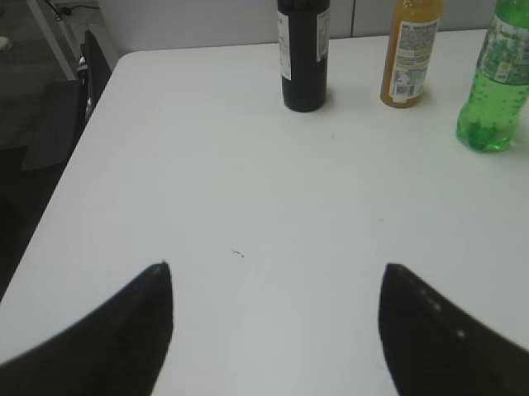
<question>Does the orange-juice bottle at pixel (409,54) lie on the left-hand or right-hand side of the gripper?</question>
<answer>For alignment with the orange-juice bottle at pixel (409,54), the direction of travel is right.</answer>
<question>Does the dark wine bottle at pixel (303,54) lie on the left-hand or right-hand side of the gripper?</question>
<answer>For alignment with the dark wine bottle at pixel (303,54), the direction of travel is right.</answer>
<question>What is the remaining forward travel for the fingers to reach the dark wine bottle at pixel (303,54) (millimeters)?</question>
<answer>Depth-wise, along the approach, the dark wine bottle at pixel (303,54) lies in front of the fingers by 396 mm.</answer>
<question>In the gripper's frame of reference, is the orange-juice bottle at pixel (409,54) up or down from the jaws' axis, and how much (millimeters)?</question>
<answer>The TCP, moving up or down in gripper coordinates to center on the orange-juice bottle at pixel (409,54), needs to go 52 mm up.</answer>
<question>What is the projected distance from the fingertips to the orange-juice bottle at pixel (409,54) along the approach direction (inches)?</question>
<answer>Projected onto the approach axis, the distance from the fingertips to the orange-juice bottle at pixel (409,54) comes to 15.0 in.</answer>
